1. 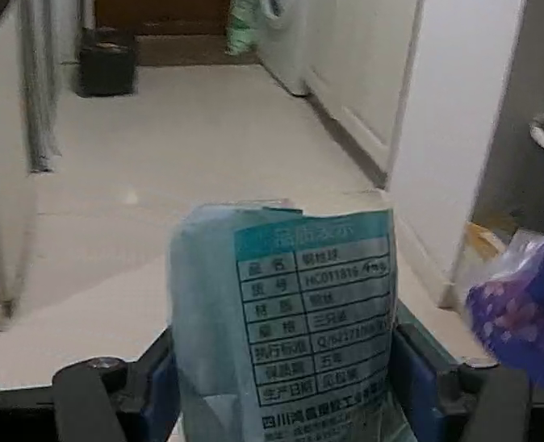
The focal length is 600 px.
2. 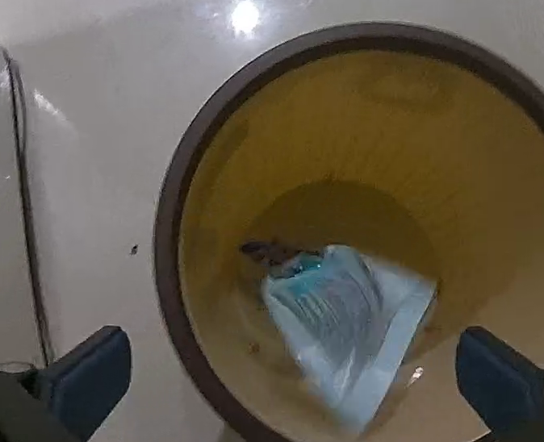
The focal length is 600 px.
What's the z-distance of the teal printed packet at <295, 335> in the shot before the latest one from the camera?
About 12.0 cm from the camera.
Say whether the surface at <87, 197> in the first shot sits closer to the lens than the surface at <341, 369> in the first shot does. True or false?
false
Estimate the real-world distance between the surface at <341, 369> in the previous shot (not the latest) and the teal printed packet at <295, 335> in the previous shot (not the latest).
Roughly 1.3 cm.
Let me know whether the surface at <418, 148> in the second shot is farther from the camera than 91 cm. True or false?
false
